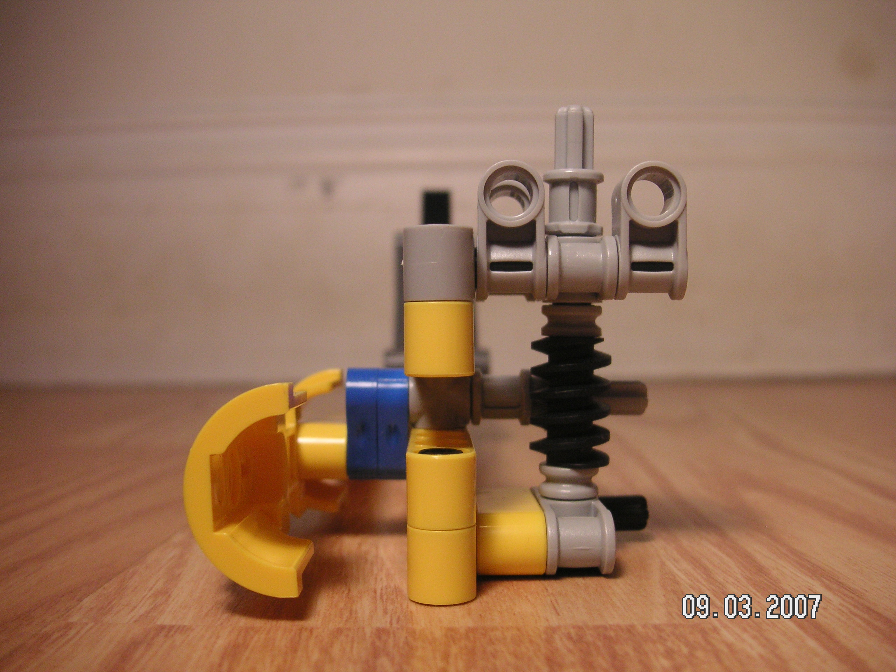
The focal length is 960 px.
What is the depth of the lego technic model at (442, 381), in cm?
13.1
